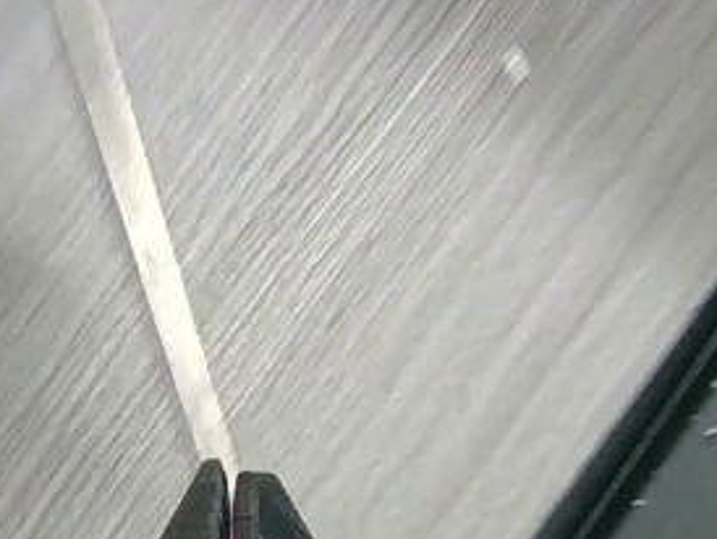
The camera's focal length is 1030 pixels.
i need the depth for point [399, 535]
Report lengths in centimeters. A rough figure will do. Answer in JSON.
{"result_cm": 30}

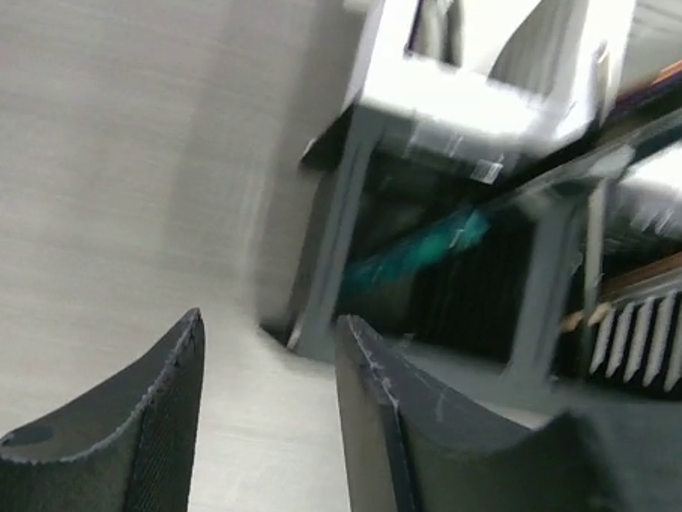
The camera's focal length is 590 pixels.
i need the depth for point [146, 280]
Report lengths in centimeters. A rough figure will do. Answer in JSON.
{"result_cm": 33}

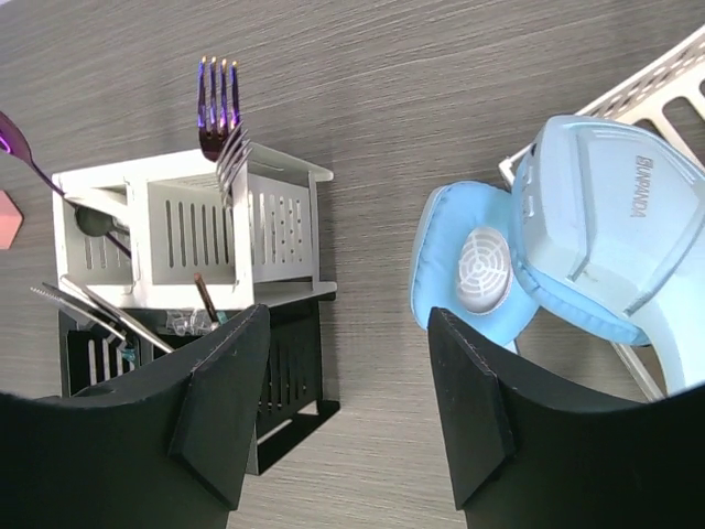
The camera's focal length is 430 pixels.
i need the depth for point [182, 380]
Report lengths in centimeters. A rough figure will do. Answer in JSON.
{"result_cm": 8}

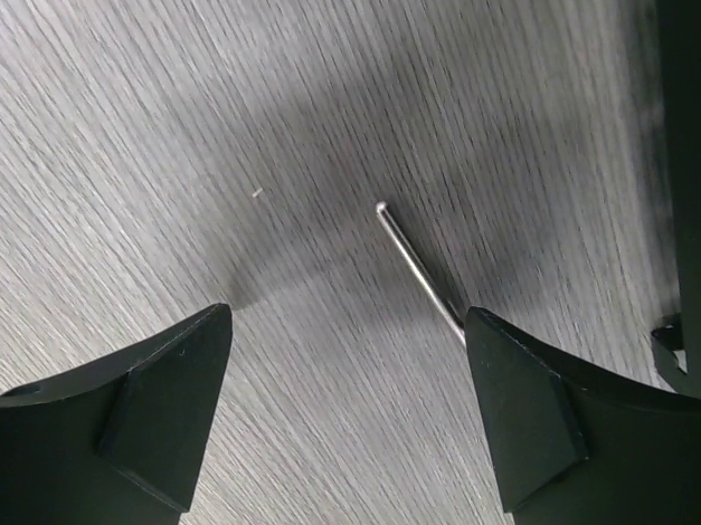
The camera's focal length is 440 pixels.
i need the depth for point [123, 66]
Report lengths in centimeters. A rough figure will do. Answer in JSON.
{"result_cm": 12}

